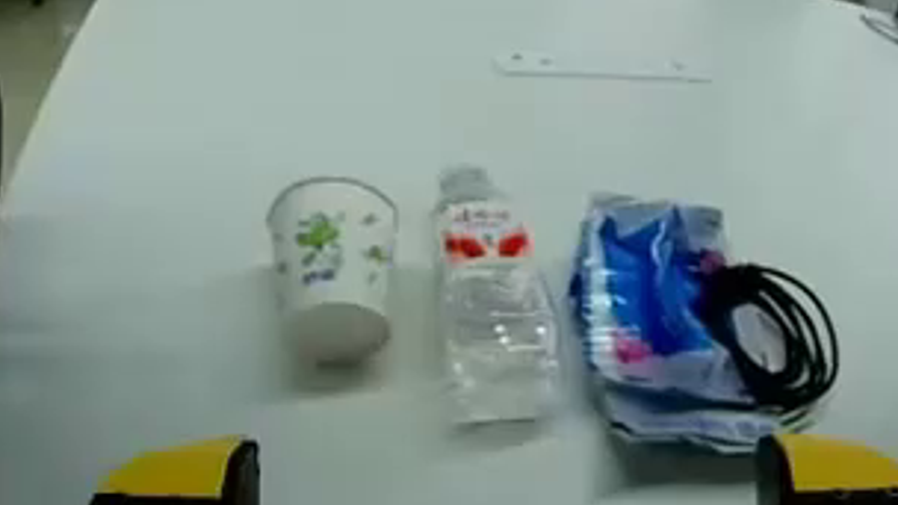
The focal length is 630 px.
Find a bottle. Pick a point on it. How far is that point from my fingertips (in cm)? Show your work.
Where the fingertips would meet: at (495, 410), depth ≈ 12.4 cm
Bottle: at (497, 308), depth ≈ 31.4 cm
Forward = object depth − fingertip depth = 31.4 − 12.4 = 19.0 cm
Right of the fingertips ≈ -0.2 cm
Down from the fingertips ≈ 2.0 cm
Total distance = √(forward² + right² + down²) = √(19.0² + (-0.2)² + 2.0²) = 19.1 cm
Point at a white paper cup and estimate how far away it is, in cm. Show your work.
Pixel: (332, 225)
Edges: (332, 178), (332, 361)
Size in pixels = 361 − 178 = 183 px
True size ≈ 9.6 cm
Depth = focal length × true size / size in pixels = 630 × 9.6 / 183 = 33.0 cm
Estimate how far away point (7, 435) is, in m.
0.213
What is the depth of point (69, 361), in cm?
26.1
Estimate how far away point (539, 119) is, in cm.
57.8
